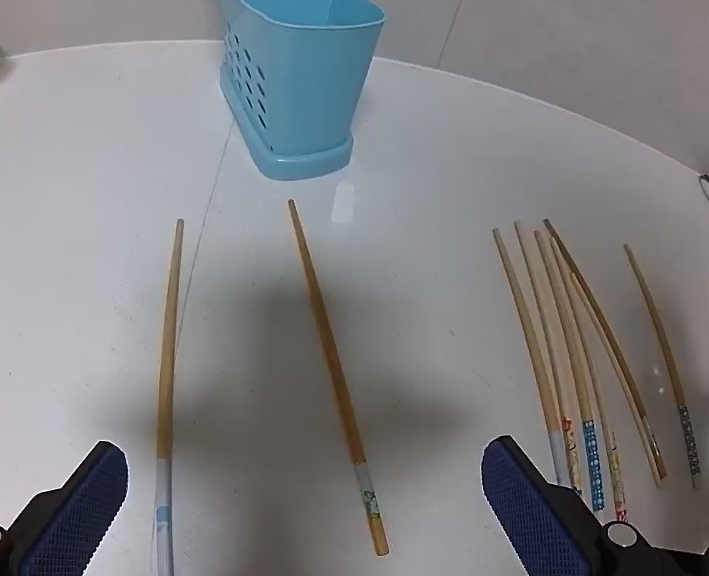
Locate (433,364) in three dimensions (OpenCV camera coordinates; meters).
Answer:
(0.051, 0.048, 0.278)

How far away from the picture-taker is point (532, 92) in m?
0.460

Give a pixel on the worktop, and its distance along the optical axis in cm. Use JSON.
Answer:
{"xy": [20, 286], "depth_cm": 24.3}

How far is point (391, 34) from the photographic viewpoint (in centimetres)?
41.0

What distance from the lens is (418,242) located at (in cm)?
32.2

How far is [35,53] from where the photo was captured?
37.1 centimetres

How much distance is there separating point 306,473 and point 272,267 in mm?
134

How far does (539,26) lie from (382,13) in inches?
9.97

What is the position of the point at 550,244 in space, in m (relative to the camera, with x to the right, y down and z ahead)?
(0.169, -0.039, 0.353)

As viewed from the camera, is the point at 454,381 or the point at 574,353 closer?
the point at 454,381

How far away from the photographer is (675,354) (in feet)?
1.096

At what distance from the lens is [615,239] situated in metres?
0.380

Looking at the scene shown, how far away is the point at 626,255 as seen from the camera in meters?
0.375

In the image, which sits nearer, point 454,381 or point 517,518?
point 517,518

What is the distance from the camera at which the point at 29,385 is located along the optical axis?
21.5cm

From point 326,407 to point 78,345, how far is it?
16.0 cm

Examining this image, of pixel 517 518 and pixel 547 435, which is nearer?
pixel 517 518

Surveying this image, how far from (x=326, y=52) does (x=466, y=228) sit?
172 mm

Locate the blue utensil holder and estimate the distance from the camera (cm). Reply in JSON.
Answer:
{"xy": [300, 71], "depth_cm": 24.3}
